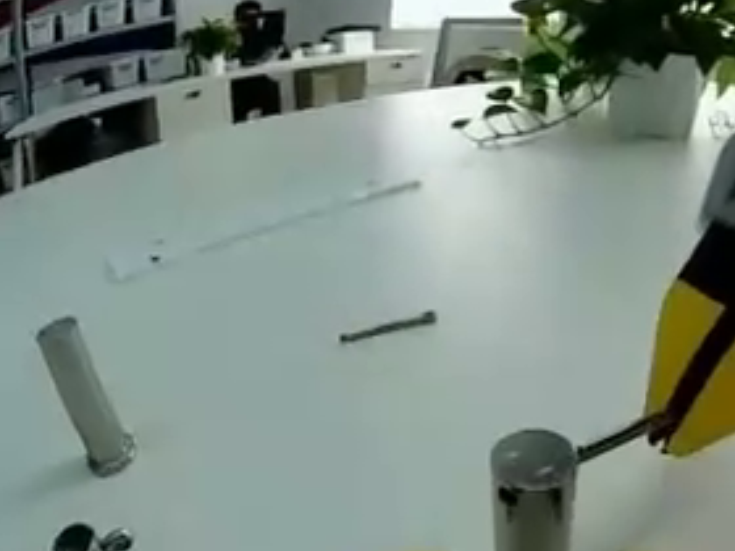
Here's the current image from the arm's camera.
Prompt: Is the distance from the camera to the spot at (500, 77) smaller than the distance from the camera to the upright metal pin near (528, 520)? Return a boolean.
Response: False

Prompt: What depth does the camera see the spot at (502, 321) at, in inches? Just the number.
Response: 11.5

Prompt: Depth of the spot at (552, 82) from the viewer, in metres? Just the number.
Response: 0.683

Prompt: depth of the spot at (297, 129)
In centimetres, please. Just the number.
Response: 88.0

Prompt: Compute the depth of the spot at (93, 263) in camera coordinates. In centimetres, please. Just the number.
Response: 44.3

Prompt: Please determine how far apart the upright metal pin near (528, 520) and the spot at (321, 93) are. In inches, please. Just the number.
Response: 146.2

